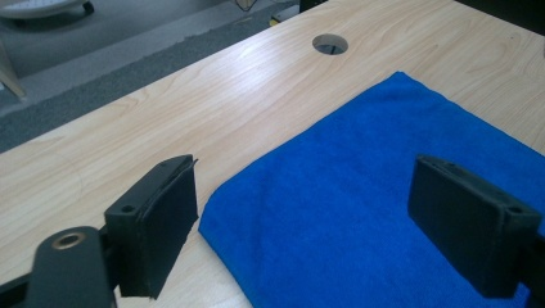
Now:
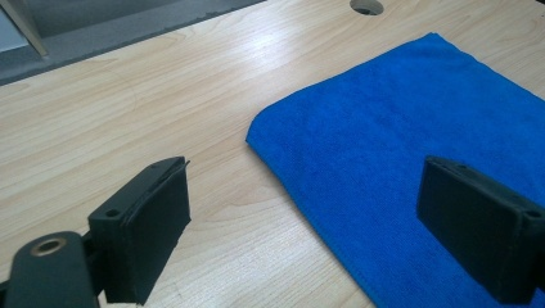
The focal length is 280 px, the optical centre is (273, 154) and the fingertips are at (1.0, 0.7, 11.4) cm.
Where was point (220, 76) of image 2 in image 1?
[174, 147]
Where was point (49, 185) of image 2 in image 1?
out of view
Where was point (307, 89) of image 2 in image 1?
[266, 156]
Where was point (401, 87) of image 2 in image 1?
[368, 141]
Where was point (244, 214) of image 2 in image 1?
out of view
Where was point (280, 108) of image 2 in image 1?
[236, 184]
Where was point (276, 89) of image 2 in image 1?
[235, 156]
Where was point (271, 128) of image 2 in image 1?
[226, 211]
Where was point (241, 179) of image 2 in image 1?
[195, 276]
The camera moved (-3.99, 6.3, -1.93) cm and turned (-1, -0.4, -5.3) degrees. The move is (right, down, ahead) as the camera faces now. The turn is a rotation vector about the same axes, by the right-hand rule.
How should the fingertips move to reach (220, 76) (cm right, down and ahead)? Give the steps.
Match in image 1: (174, 147)
Lens distortion: small
Corrected for the turn = (174, 147) rotated by (1, 0.4, 5.3) degrees = (177, 133)
Disparity in y = 133 − 76 = 57 px
Pixels from centre = 133 − 154 = -21 px
Depth = (focal length × move down − pixels from centre × move ahead) ÷ disparity = (280 × 6.3 − (-21) × (-1.93)) ÷ 57 = (1764 − 40.53) ÷ 57 = 1723.47 ÷ 57 = 30.2 cm
Right of the camera = (x − centre x) × depth ÷ focal length = (220 − 273) × 30.2 ÷ 280 = -5.7 cm
Down from the camera = (y − centre y) × depth ÷ focal length = (76 − 154) × 30.2 ÷ 280 = -8.4 cm
Offset = (right, down, depth) − fingertips = (-5.7, -8.4, 30.2) − (1.0, 0.7, 11.4) = (-6.7, -9.1, 18.8) cm
Between the fingers? no
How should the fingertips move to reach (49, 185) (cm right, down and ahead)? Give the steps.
Match in image 1: out of view, so can't triangulate
Estimated depth ≈ 22.0 cm
Right of the camera ≈ -17.8 cm
Down from the camera ≈ 2.5 cm
Offset = (right, down, depth) − fingertips = (-17.8, 2.5, 22.0) − (1.0, 0.7, 11.4) = (-18.8, 1.8, 10.6) cm
Between the fingers? no
